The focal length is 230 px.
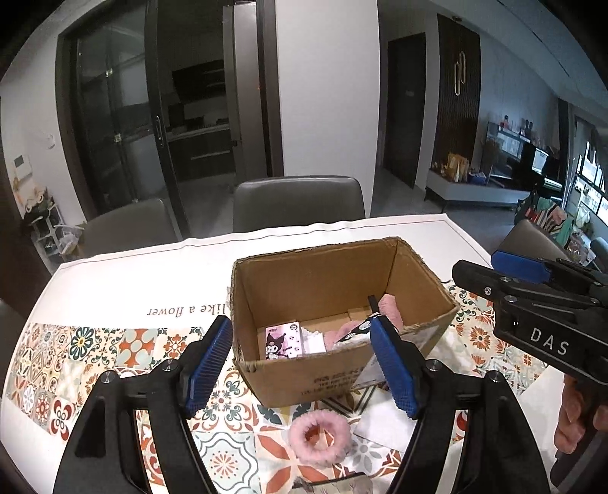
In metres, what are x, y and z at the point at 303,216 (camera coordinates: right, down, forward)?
(0.005, -0.117, 0.639)

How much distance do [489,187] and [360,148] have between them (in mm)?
1879

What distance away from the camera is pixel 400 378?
3.11 inches

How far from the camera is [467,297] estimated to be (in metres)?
0.395

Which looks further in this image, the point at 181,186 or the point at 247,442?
the point at 181,186

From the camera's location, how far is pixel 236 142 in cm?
137.2

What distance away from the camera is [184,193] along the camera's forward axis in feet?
8.807

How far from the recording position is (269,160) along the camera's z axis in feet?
4.258

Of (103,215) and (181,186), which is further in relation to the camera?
(181,186)

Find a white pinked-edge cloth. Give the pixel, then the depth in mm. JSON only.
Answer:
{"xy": [314, 342], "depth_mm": 335}

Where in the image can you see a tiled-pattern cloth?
(95, 350)

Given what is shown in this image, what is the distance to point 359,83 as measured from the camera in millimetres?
1014

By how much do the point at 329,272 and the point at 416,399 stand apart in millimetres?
258

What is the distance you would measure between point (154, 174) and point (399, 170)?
294.1 centimetres

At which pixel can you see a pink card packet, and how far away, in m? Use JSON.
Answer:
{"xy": [283, 340], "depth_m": 0.310}

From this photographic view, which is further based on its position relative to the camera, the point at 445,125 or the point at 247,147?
the point at 445,125

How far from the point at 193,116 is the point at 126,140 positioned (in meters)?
2.092

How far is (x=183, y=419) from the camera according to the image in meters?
0.058

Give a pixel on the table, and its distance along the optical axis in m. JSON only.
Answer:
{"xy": [125, 281], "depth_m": 0.469}

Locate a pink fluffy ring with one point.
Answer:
(319, 435)

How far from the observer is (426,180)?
2.277 meters

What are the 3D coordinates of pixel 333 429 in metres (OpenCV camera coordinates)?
(0.036, 0.193, 0.210)
